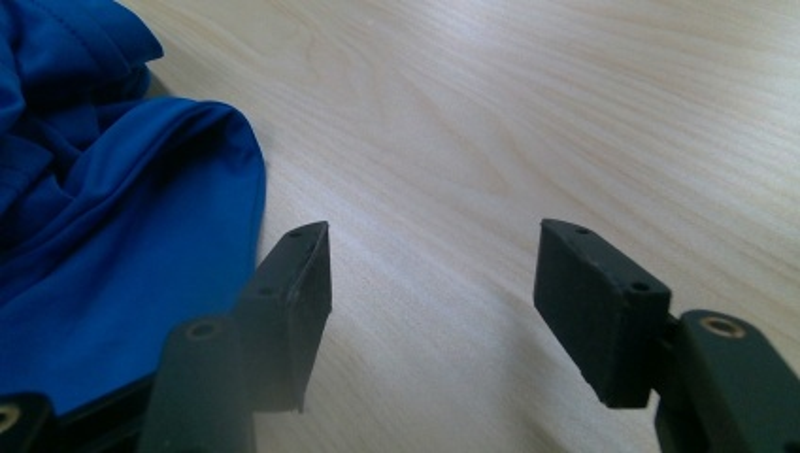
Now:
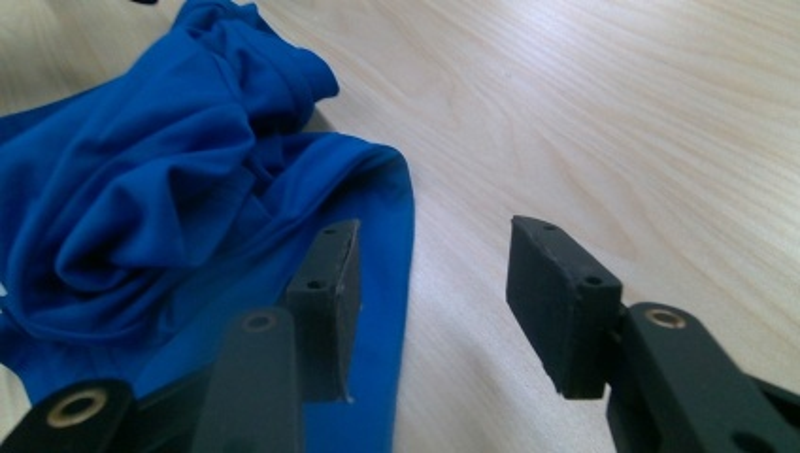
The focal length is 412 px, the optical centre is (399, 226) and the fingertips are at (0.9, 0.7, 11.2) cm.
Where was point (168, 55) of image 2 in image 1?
out of view
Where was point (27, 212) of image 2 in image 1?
out of view
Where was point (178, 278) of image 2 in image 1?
out of view
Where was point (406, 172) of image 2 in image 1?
[249, 131]
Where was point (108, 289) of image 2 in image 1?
out of view
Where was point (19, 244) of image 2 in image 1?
out of view
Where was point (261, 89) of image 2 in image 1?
[41, 46]
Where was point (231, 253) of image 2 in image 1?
[21, 246]
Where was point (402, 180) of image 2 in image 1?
[246, 140]
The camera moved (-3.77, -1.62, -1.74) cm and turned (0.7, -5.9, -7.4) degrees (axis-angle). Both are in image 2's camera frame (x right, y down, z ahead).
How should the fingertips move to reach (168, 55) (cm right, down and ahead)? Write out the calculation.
Same point in image 1: out of view, so can't triangulate
Estimated depth ≈ 14.4 cm
Right of the camera = (x − centre x) × depth ÷ focal length = (168 − 399) × 14.4 ÷ 412 = -8.1 cm
Down from the camera = (y − centre y) × depth ÷ focal length = (55 − 226) × 14.4 ÷ 412 = -6.0 cm
Offset = (right, down, depth) − fingertips = (-8.1, -6.0, 14.4) − (0.9, 0.7, 11.2) = (-9.0, -6.7, 3.2) cm
Would closing now pinch that exact spot? no
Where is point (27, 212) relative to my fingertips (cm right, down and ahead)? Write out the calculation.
Same point in image 1: out of view, so can't triangulate
Estimated depth ≈ 12.4 cm
Right of the camera = (x − centre x) × depth ÷ focal length = (27 − 399) × 12.4 ÷ 412 = -11.2 cm
Down from the camera = (y − centre y) × depth ÷ focal length = (212 − 226) × 12.4 ÷ 412 = -0.4 cm
Offset = (right, down, depth) − fingertips = (-11.2, -0.4, 12.4) − (0.9, 0.7, 11.2) = (-12.1, -1.1, 1.2) cm
Would closing now pinch that exact spot? no
